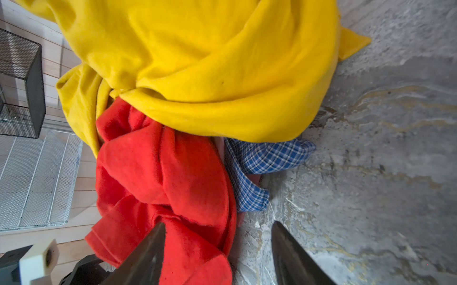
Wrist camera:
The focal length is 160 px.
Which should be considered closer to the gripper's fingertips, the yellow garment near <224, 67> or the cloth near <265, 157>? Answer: The cloth.
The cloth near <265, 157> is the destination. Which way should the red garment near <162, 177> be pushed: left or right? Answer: Right.
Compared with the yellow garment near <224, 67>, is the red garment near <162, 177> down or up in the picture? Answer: Down.
